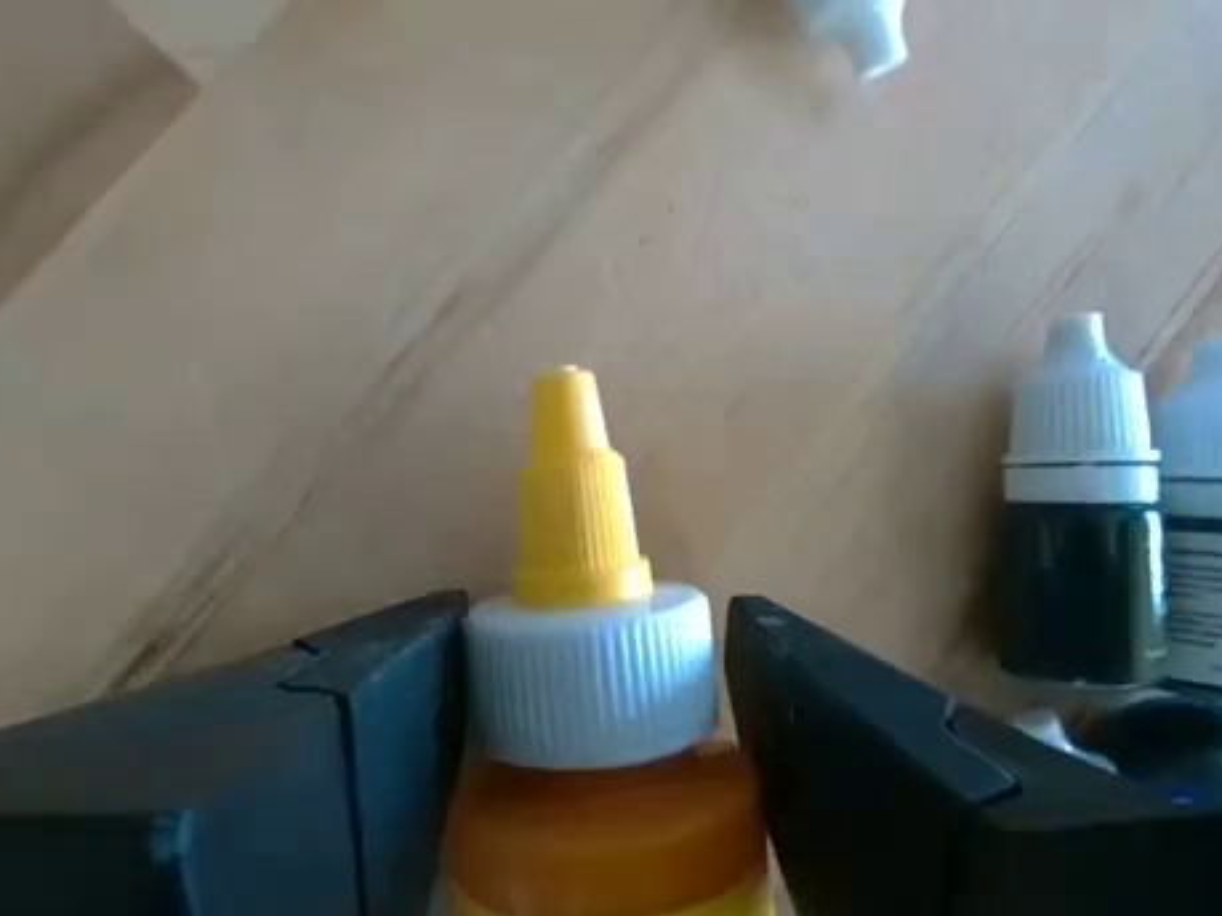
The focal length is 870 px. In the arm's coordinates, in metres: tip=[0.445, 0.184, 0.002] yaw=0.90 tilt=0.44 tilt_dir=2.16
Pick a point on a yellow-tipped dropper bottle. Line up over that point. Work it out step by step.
Yellow-tipped dropper bottle: pixel (579, 669)
Where the gripper would land: (613, 626)
Offset right in the picture: about -0.008 m
Offset up in the picture: about -0.003 m
Picture right, in the arm's axes = (cos(yaw), sin(yaw)) = (cos(0.90), sin(0.90)) = (0.622, 0.783)
Picture up, in the arm's axes = (-sin(yaw), cos(yaw)) = (-0.783, 0.622)
Move = offset right * picture right + offset up * picture up = -0.008 * (0.622, 0.783) + (-0.003) * (-0.783, 0.622) = (-0.003, -0.008) m
New position = tip + move = (0.445, 0.184) + (-0.003, -0.008) = (0.442, 0.176) m
Length of the move = sqrt((-0.003)^2 + (-0.008)^2) = 0.009 m
Lined up before the move (within 0.02 m)? 0.009 < 0.02, so yes
